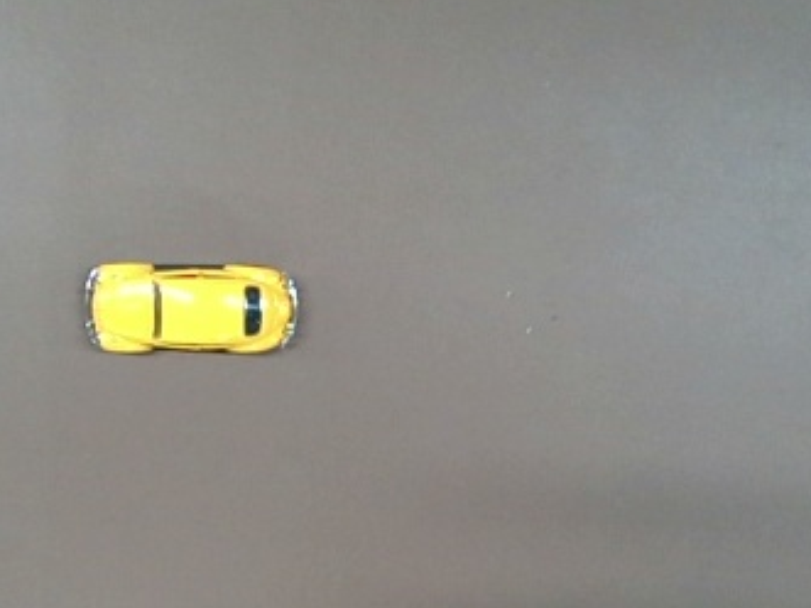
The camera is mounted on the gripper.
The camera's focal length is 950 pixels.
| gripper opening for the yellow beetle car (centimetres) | 4.4 |
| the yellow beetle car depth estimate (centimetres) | 50.1 |
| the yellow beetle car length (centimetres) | 11.3 |
